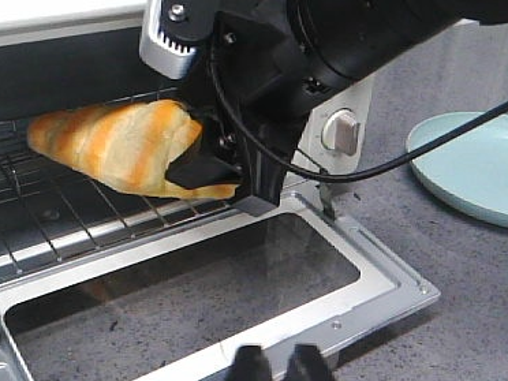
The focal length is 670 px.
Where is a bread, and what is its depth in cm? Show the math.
Position in the image: (123, 146)
Edge pixels: (130, 193), (133, 104)
Size in the image = √((133 - 130)² + (193 - 104)²) = 89 px
Actual size ≈ 6.0 cm
Depth = focal length · actual size / size in the image = 670 · 6.0 / 89 = 45.2 cm
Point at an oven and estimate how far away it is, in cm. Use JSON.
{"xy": [93, 310], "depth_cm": 45.5}
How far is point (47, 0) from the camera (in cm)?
36.7
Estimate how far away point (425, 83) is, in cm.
81.5
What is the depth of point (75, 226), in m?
0.47
